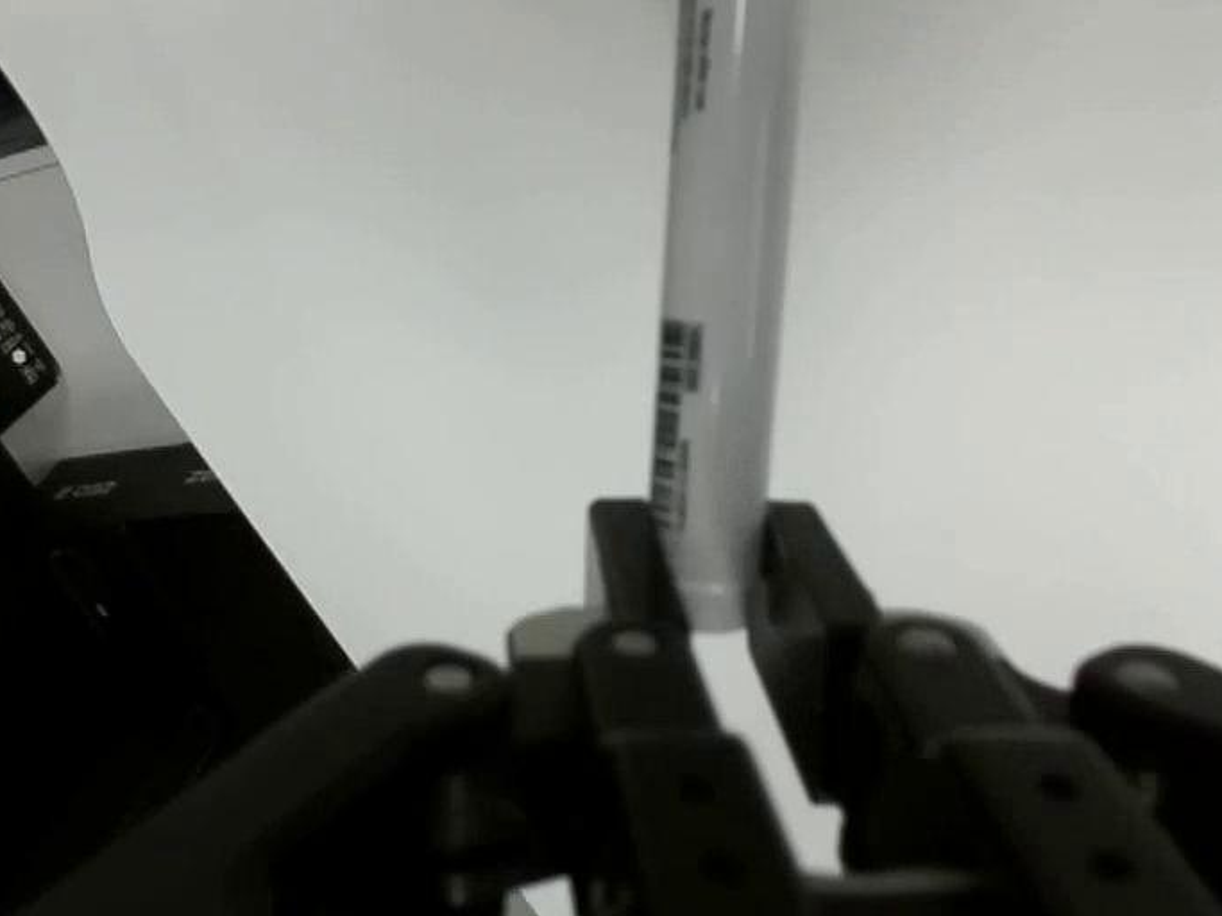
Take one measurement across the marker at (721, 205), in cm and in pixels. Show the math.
Real size ≈ 1.4 cm
Endpoints: (670, 203), (788, 209)
Apparent size = √((788 − 670)² + (209 − 203)²) = 118 px
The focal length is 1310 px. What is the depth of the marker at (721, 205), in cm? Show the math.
Depth = focal length × real size ÷ apparent size = 1310 × 1.4 ÷ 118 = 15.5 cm
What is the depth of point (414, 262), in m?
0.41
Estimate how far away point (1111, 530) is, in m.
0.39
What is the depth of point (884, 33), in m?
0.32
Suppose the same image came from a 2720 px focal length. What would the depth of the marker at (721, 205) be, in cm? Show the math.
Depth = focal length × real size ÷ apparent size = 2720 × 1.4 ÷ 118 = 32.3 cm
